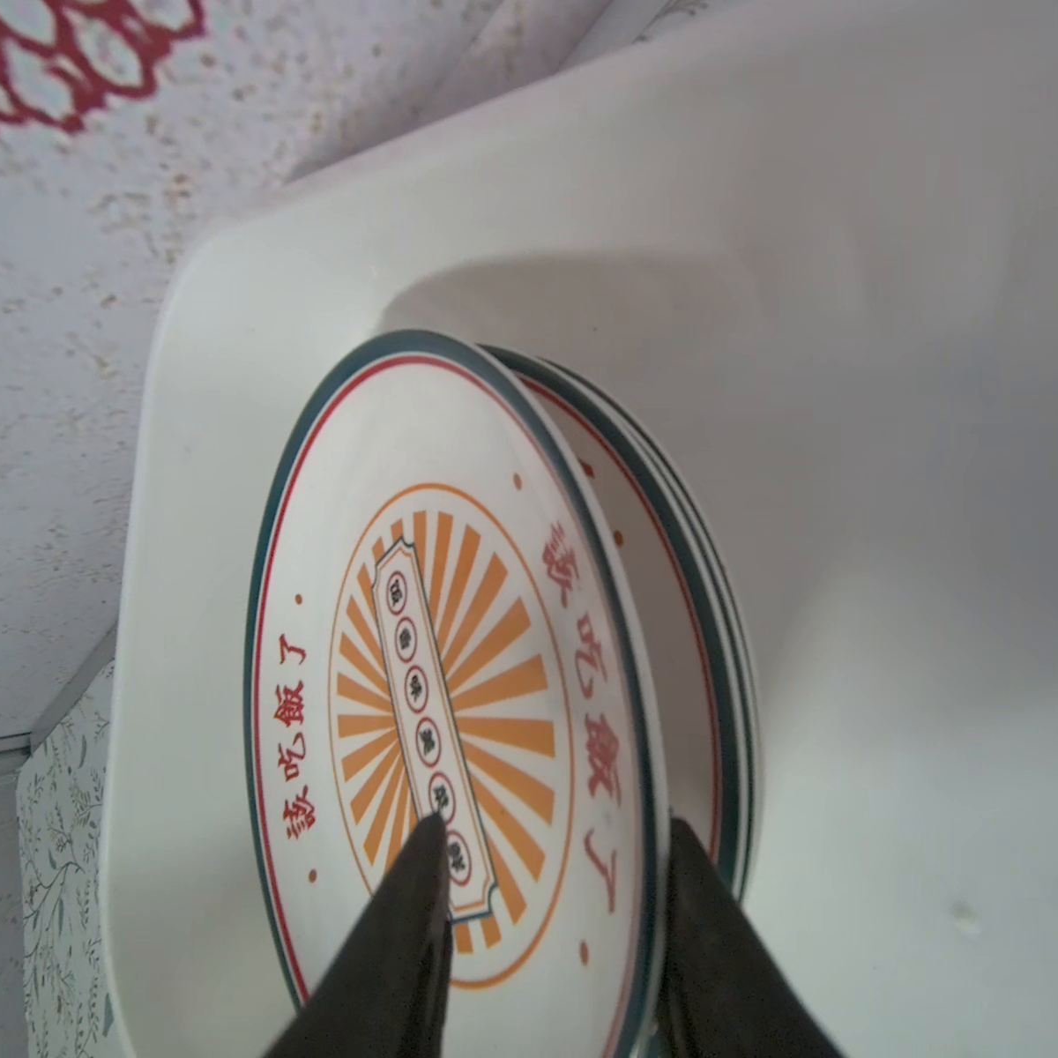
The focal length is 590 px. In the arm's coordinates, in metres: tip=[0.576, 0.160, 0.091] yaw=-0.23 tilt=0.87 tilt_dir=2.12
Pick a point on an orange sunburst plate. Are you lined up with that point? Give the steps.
Orange sunburst plate: pixel (446, 641)
Going straight down, the gripper lands at: (617, 824)
Offset right in the picture: about -0.062 m
Offset up in the picture: about 0.027 m
Picture right, in the arm's axes = (cos(yaw), sin(yaw)) = (cos(-0.23), sin(-0.23)) = (0.974, -0.228)
Picture up, in the arm's axes = (-sin(yaw), cos(yaw)) = (0.228, 0.974)
Move = offset right * picture right + offset up * picture up = -0.062 * (0.974, -0.228) + 0.027 * (0.228, 0.974) = (-0.054, 0.040) m
New position = tip + move = (0.576, 0.160) + (-0.054, 0.040) = (0.522, 0.200) m
Distance to move = sqrt((-0.054)^2 + 0.040^2) = 0.067 m
Lined up (within 0.02 m)? 0.067 >= 0.02, so no
